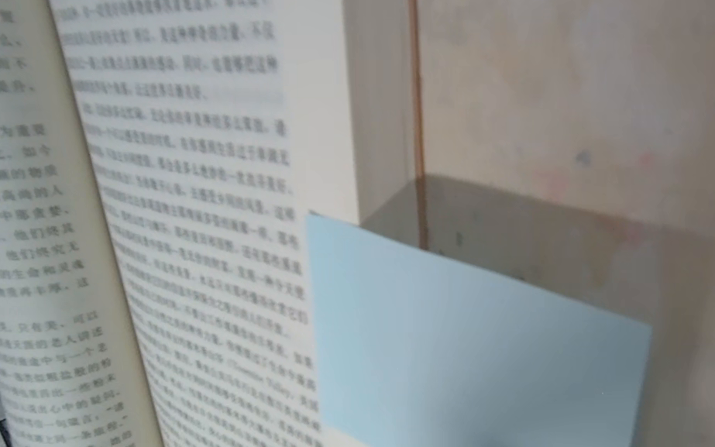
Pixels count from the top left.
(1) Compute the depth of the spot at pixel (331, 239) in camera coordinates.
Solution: 11.5 centimeters
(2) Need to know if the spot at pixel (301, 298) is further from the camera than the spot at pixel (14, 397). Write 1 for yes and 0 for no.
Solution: 0
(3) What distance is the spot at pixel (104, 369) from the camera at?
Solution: 21.4 centimeters
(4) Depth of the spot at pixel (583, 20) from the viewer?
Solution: 7.4 centimeters
